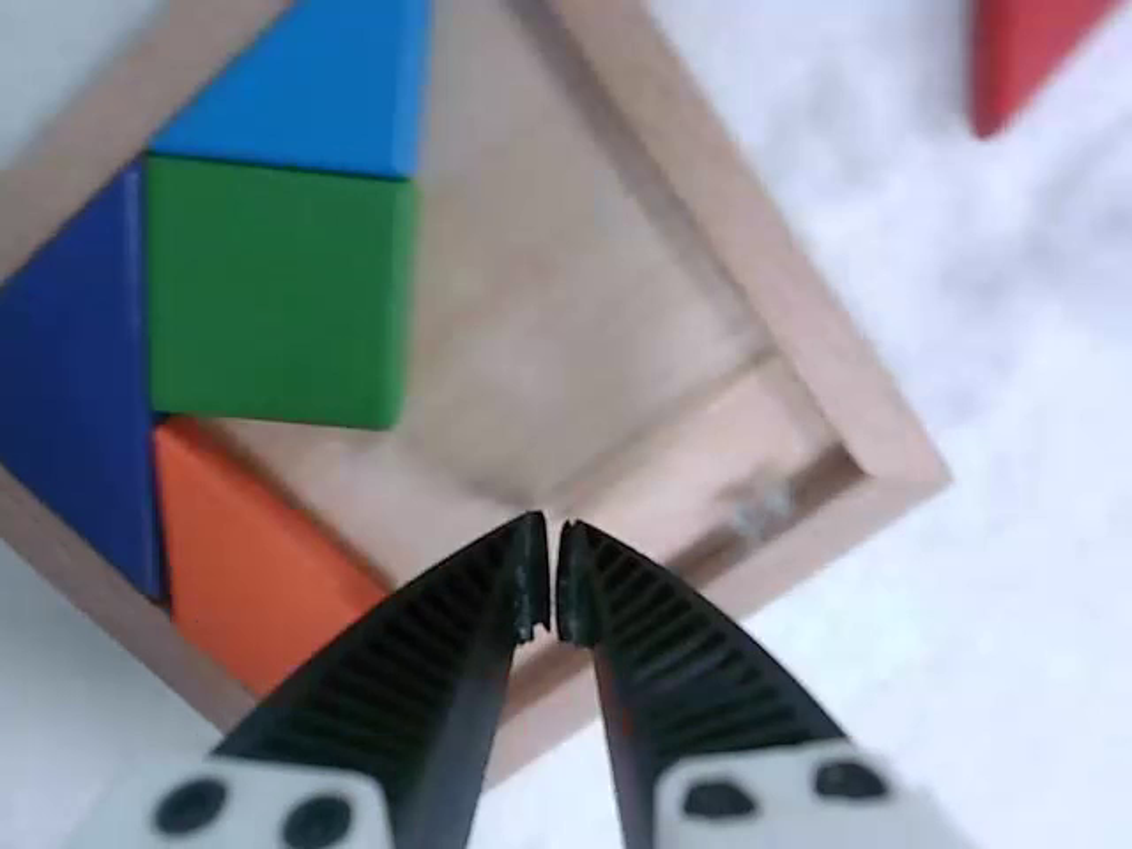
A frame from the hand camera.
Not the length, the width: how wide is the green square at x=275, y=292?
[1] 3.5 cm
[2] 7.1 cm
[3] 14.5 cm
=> 1
